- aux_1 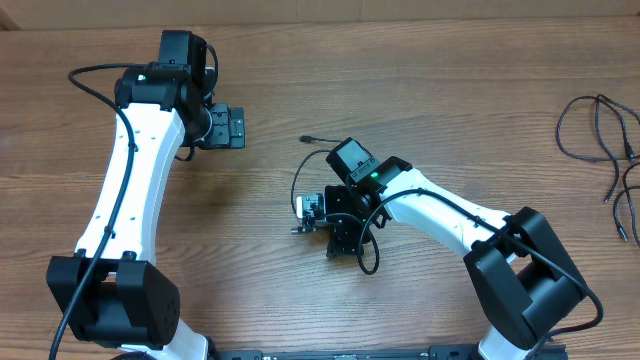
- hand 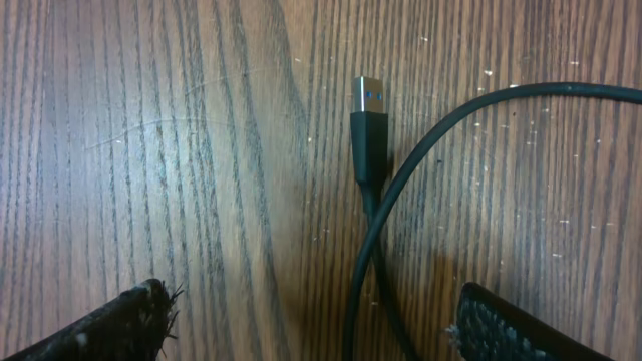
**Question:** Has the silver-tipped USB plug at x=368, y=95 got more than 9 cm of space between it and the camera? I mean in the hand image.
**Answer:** Yes.

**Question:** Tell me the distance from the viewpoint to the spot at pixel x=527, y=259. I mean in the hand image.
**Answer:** Approximately 12.0 cm.

